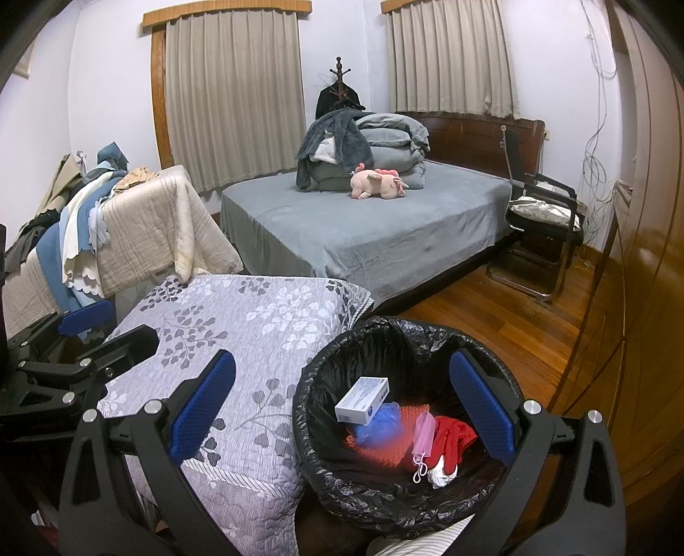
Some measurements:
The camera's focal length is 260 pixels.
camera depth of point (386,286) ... 1.07 m
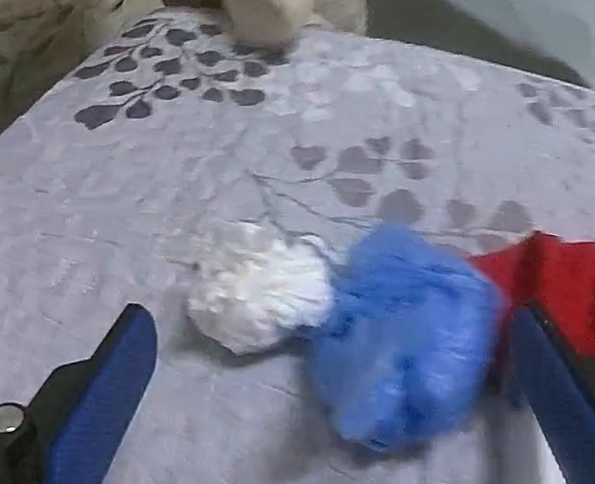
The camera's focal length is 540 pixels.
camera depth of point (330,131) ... 0.33 m
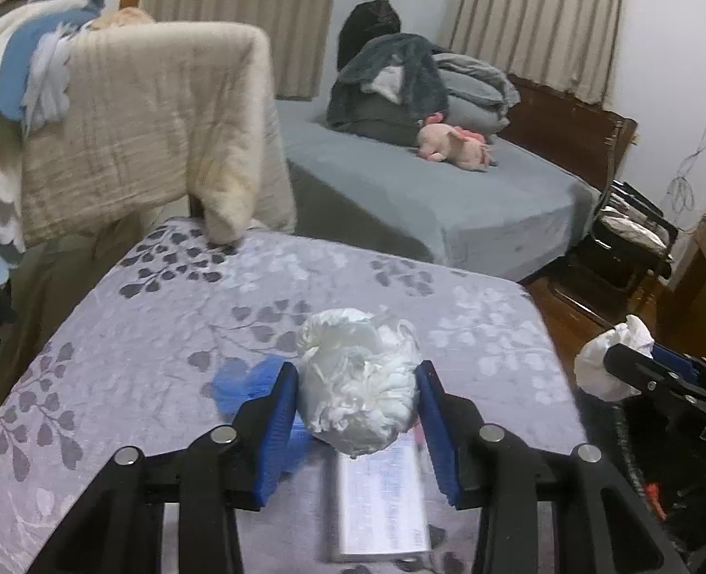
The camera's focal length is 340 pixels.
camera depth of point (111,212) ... 0.38 m
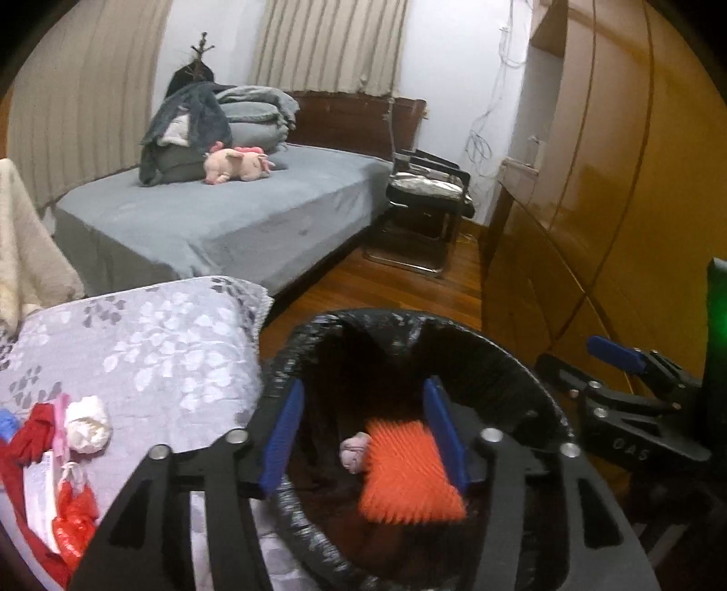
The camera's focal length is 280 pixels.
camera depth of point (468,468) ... 0.07 m
